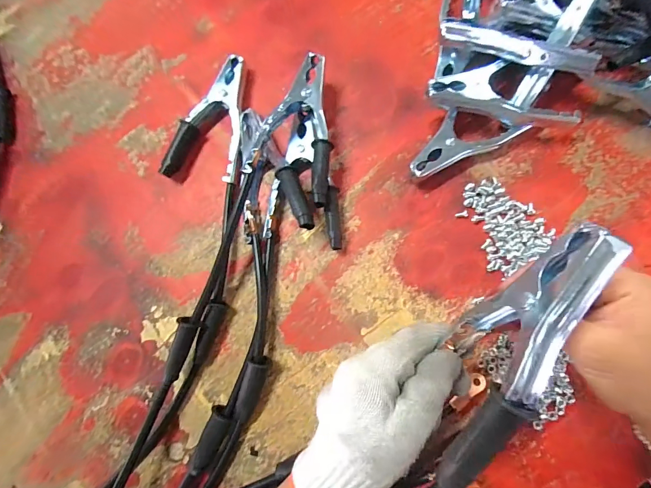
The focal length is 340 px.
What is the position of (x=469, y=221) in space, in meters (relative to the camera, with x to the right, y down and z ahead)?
(0.142, -0.022, 0.322)

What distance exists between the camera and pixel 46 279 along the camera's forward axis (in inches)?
15.31

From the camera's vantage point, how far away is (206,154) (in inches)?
15.03

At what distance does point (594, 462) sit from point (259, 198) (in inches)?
15.55

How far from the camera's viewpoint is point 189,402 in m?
0.340

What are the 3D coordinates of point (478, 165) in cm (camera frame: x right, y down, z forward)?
(15.4, -7.8, 33.1)

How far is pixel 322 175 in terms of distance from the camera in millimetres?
312

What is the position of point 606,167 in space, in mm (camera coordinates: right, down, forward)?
(271, -74, 310)

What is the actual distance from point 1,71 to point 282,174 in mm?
396

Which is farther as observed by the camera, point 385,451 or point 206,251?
point 206,251

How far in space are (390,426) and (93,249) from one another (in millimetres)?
360

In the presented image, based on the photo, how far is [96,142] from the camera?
1.315 ft

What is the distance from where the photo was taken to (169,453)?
0.338 meters

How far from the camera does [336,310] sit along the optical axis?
33.1 centimetres

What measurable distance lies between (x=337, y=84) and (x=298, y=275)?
21.0 centimetres

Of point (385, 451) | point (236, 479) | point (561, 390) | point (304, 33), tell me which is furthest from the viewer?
point (304, 33)

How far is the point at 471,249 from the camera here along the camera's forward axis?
0.316m

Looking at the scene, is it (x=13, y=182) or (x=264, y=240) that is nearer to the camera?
(x=264, y=240)

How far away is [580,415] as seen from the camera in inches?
10.96

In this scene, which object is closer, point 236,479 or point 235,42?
point 236,479

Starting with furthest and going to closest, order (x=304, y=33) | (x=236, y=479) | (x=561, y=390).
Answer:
1. (x=304, y=33)
2. (x=236, y=479)
3. (x=561, y=390)

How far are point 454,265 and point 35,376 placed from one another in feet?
1.485

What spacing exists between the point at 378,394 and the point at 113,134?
40.0cm
